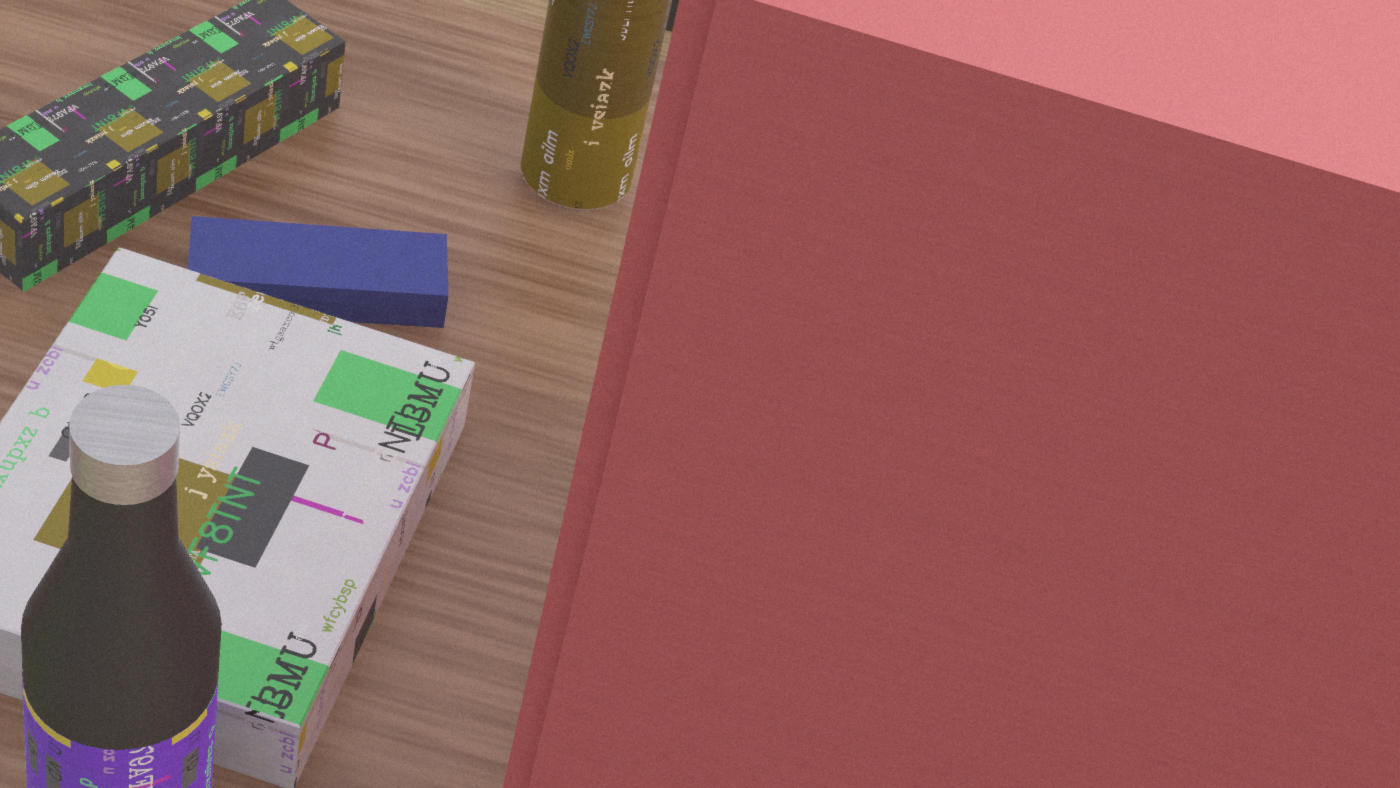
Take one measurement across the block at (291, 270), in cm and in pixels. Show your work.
Real size ≈ 11.0 cm
Edges: (188, 263), (447, 281)
Size in the image = √((447 − 188)² + (281 − 263)²) = 260 px
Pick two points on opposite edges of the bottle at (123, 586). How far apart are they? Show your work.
Real size ≈ 5.0 cm
Edges: (37, 586), (207, 586)
Size in the image = 207 − 37 = 170 px
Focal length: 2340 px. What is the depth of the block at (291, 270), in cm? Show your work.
Depth = focal length × real size / size in the image = 2340 × 11.0 / 260 = 99.0 cm
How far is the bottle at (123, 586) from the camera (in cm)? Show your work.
Depth = focal length × real size / size in the image = 2340 × 5.0 / 170 = 68.8 cm
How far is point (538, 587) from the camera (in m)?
0.935
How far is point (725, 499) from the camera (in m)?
0.623
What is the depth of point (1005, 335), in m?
0.561
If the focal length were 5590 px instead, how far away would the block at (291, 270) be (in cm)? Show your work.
Depth = focal length × real size / size in the image = 5590 × 11.0 / 260 = 236.5 cm
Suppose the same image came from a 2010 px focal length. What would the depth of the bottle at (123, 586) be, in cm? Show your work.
Depth = focal length × real size / size in the image = 2010 × 5.0 / 170 = 59.1 cm
